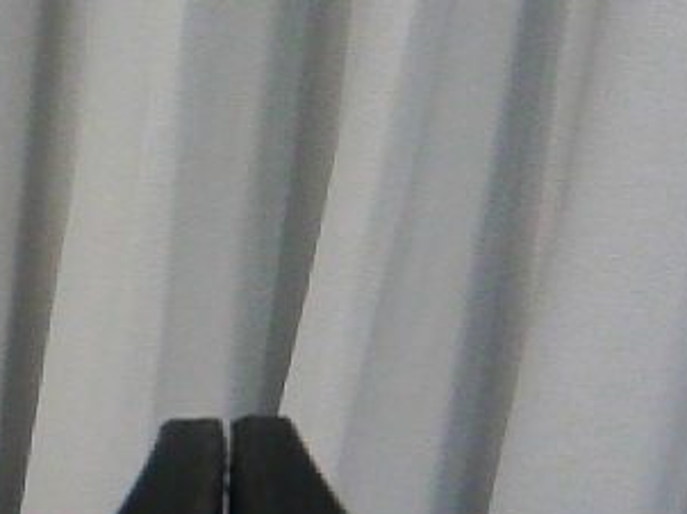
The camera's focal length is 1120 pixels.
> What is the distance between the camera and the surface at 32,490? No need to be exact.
23 inches
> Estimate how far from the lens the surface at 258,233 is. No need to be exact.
22 inches
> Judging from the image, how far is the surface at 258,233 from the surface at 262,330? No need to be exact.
2 inches
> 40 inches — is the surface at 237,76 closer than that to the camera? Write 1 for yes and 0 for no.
1
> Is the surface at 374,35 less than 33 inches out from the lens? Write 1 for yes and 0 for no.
1
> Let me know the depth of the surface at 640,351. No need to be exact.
21 inches
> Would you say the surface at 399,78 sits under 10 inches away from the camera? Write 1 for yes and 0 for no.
0
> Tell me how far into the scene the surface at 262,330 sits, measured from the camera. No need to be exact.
23 inches
